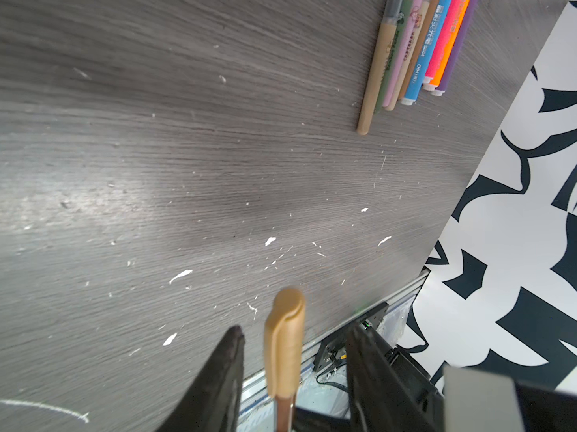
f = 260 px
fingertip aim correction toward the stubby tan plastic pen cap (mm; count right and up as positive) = -2, 6
